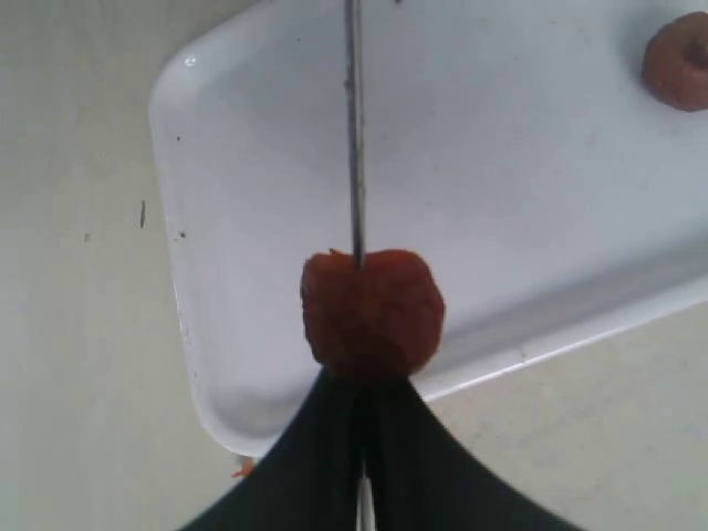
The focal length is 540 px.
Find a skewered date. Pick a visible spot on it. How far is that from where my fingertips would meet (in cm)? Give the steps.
Where the fingertips would meet: pixel (359, 397), depth ≈ 12.0 cm
Skewered date: pixel (373, 313), depth ≈ 9.8 cm
Ahead = object depth − fingertip depth = 9.8 − 12.0 = -2.2 cm
Right of the fingertips ≈ 0.2 cm
Down from the fingertips ≈ -2.1 cm
Straight-line distance = √(ahead² + right² + down²) = √((-2.2)² + 0.2² + (-2.1)²) = 3.0 cm
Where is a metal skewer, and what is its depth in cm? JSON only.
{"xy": [354, 133], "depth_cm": 22.3}
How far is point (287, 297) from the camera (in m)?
0.21
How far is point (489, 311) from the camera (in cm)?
18.3
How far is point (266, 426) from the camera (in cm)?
19.5
